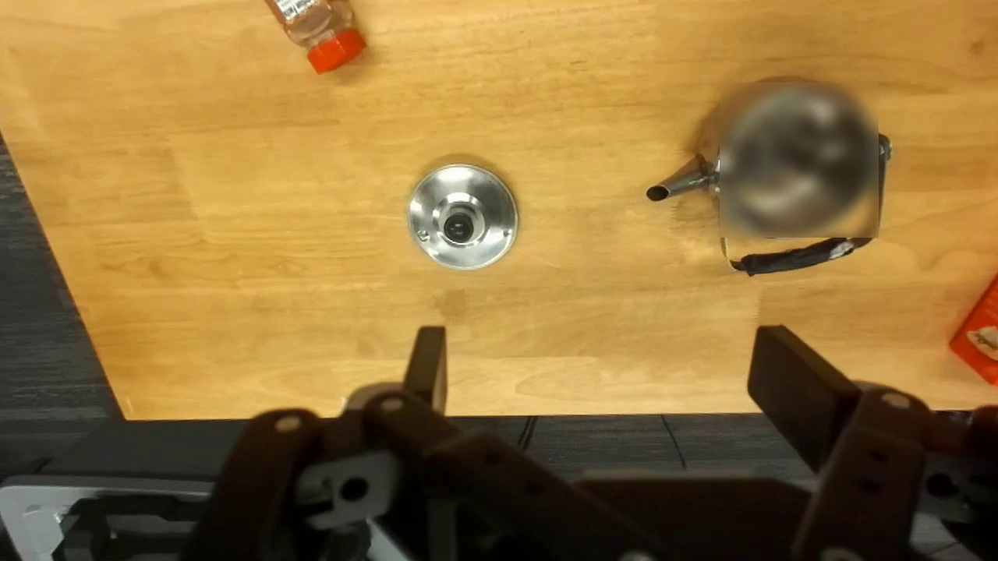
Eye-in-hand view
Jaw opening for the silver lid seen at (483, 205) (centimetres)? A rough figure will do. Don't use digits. Ten centimetres.
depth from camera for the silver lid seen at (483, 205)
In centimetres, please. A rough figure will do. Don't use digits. Forty-eight centimetres.
